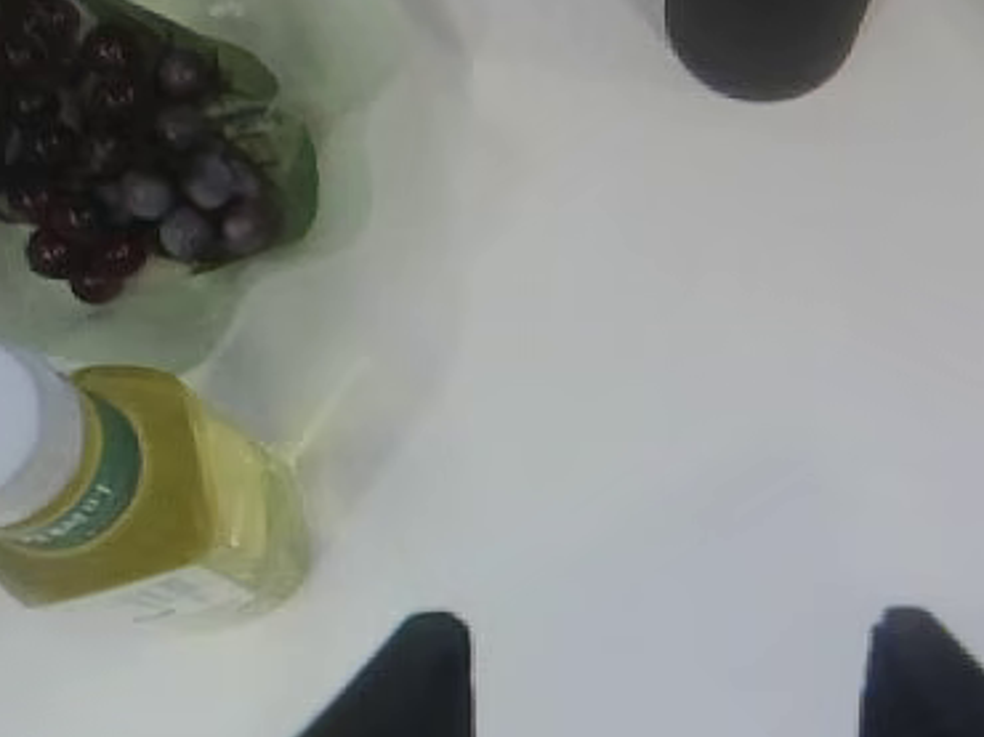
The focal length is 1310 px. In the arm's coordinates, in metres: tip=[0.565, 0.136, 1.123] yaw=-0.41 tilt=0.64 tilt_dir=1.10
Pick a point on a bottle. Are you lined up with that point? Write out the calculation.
Bottle: pixel (107, 498)
Going straight down, the gripper lands at: (605, 721)
Gap right in the picture ≈ -0.124 m
Gap up in the picture ≈ 0.051 m
Picture right, in the arm's axes = (cos(yaw), sin(yaw)) = (cos(-0.41), sin(-0.41)) = (0.917, -0.399)
Picture up, in the arm's axes = (-sin(yaw), cos(yaw)) = (0.399, 0.917)
Move = gap right × picture right + gap up × picture up = -0.124 × (0.917, -0.399) + 0.051 × (0.399, 0.917) = (-0.093, 0.096) m
New position = tip + move = (0.565, 0.136) + (-0.093, 0.096) = (0.472, 0.232) m
Distance to move = √((-0.093)² + 0.096²) = 0.134 m
Lined up (within 0.02 m)? 0.134 ≥ 0.02, so no
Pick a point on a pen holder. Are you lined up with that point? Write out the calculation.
Pen holder: pixel (764, 25)
Going straight down, the gripper lands at: (605, 721)
Gap right in the picture ≈ 0.051 m
Gap up in the picture ≈ 0.236 m
Picture right, in the arm's axes = (cos(yaw), sin(yaw)) = (cos(-0.41), sin(-0.41)) = (0.917, -0.399)
Picture up, in the arm's axes = (-sin(yaw), cos(yaw)) = (0.399, 0.917)
Move = gap right × picture right + gap up × picture up = 0.051 × (0.917, -0.399) + 0.236 × (0.399, 0.917) = (0.141, 0.196) m
New position = tip + move = (0.565, 0.136) + (0.141, 0.196) = (0.706, 0.332) m
Distance to move = √(0.141² + 0.196²) = 0.241 m
Lined up (within 0.02 m)? 0.241 ≥ 0.02, so no
